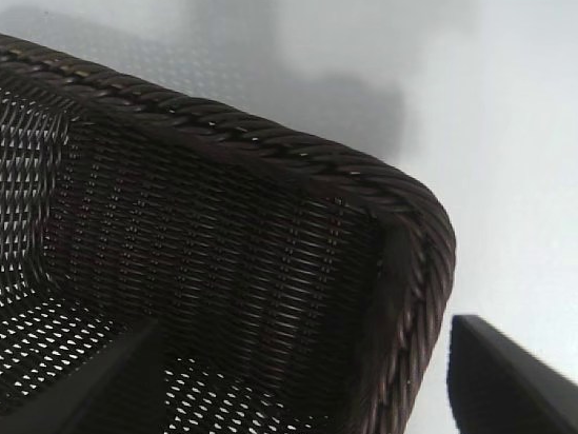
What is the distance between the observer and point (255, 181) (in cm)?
32.0

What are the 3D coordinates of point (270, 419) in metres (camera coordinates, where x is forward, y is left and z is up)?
(0.304, 0.011, -0.114)

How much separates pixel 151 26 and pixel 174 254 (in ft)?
0.47

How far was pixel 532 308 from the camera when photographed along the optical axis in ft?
0.92

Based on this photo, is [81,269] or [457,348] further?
[81,269]

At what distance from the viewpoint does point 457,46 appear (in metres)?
0.29

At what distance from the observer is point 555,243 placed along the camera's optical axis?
278mm

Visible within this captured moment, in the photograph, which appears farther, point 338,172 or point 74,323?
point 74,323

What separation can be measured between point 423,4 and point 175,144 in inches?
6.50

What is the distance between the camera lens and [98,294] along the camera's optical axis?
1.143ft

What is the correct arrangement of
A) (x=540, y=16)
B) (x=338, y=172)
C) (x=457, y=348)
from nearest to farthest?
(x=457, y=348)
(x=338, y=172)
(x=540, y=16)

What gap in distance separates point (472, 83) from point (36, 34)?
0.28 meters

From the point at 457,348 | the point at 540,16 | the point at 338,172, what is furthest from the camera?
the point at 540,16

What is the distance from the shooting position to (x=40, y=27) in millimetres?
362

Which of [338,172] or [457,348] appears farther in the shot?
[338,172]

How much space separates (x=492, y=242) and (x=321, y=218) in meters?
0.09

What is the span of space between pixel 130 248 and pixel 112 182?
1.68 inches

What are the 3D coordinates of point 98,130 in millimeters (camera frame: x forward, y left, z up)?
(345, 120, 55)

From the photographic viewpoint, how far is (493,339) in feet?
0.34

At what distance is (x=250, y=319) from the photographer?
320 mm

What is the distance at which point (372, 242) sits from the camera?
0.988 ft

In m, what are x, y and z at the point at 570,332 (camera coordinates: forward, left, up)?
(0.276, -0.144, -0.059)

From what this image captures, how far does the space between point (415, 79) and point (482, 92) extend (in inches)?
1.42
